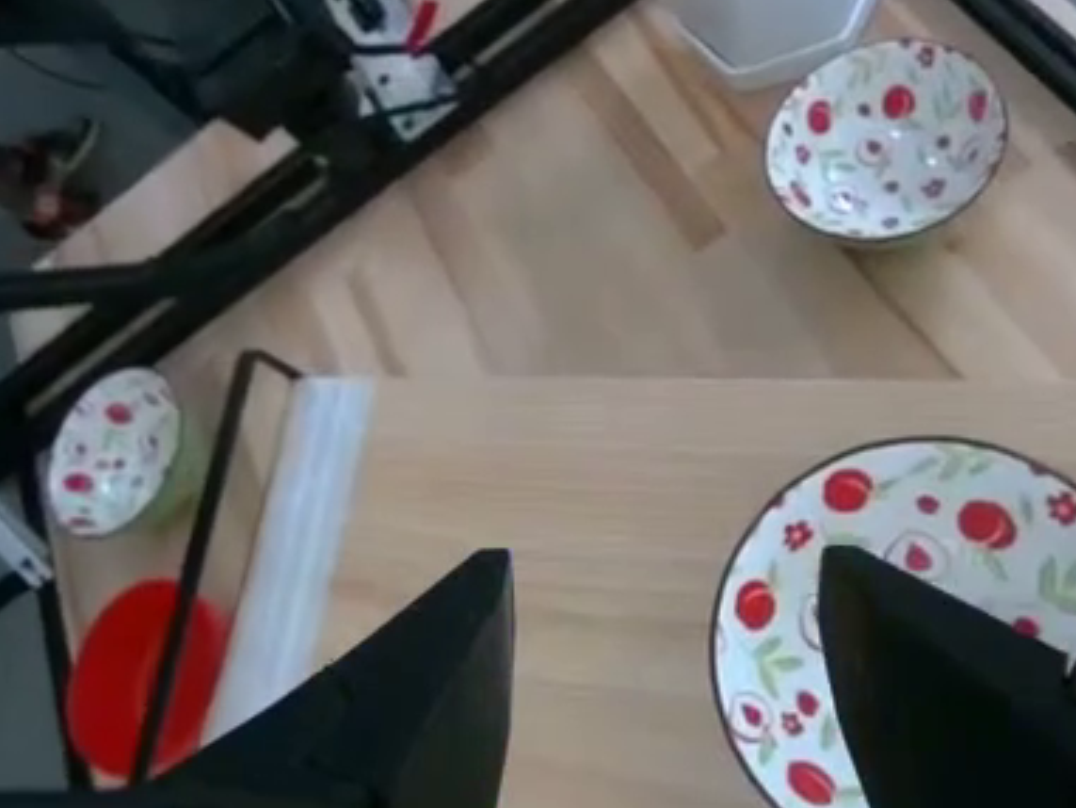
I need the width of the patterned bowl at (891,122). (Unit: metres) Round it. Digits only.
0.12
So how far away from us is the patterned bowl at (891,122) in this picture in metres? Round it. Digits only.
0.51
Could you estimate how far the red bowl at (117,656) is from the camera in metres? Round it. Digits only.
0.59
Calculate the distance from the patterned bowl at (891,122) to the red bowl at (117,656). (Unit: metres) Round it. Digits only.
0.57
